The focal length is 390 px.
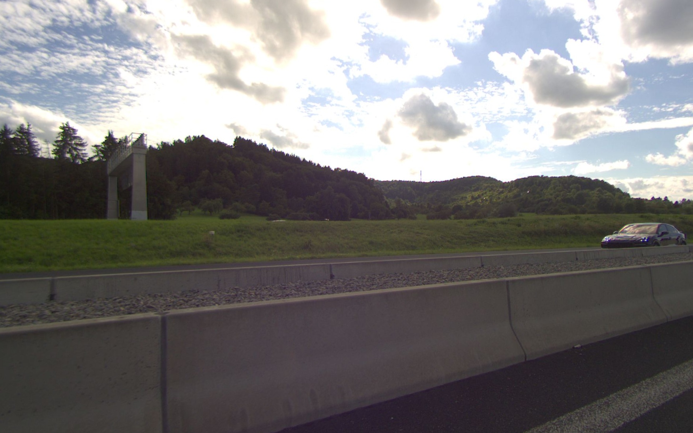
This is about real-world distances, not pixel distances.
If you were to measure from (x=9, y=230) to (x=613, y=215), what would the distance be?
68.2m

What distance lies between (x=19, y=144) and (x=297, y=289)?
82.4m

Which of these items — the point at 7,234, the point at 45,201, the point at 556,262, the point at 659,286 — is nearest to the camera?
the point at 659,286

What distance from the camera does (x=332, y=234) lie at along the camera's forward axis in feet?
91.7

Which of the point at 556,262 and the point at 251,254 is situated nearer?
the point at 556,262

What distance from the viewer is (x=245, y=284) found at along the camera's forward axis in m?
4.99

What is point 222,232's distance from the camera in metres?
24.6

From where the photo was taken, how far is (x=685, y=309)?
21.4 ft

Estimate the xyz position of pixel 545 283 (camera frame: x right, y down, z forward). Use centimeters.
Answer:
(239, 78, 473)

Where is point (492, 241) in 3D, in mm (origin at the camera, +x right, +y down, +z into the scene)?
(12113, 2037, 32467)

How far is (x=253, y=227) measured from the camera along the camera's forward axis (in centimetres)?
2614

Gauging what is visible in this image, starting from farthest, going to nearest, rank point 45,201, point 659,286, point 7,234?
1. point 45,201
2. point 7,234
3. point 659,286

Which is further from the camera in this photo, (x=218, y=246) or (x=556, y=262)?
(x=218, y=246)

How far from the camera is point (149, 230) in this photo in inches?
875

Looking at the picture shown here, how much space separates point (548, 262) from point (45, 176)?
82847 millimetres

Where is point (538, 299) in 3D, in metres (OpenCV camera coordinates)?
(2.24, 0.94, 4.58)

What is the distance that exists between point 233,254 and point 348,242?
8.02 meters

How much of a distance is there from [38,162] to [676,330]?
85250 mm

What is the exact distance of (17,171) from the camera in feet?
211

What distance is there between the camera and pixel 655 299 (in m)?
6.19

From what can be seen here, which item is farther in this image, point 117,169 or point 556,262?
point 117,169

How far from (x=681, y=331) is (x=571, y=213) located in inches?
2202

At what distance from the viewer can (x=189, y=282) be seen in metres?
4.92
